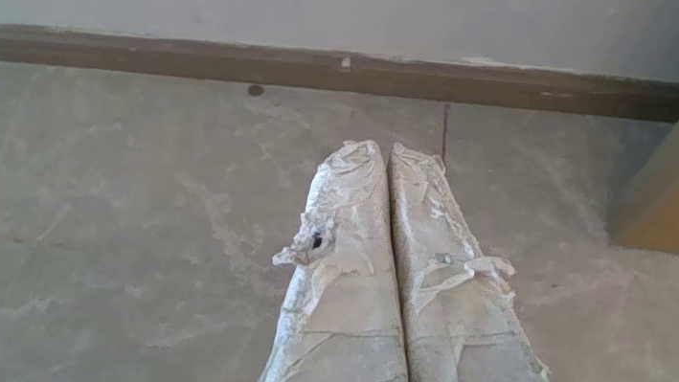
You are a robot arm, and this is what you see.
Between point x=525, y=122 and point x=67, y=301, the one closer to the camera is point x=67, y=301.
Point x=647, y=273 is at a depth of 76.0 cm.
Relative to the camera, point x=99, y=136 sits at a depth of 85.6 cm.
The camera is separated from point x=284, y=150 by 84.5 cm.
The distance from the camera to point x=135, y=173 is 82.9 cm.
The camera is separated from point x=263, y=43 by 84.3 cm.
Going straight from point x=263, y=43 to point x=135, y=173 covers 24.6 cm.
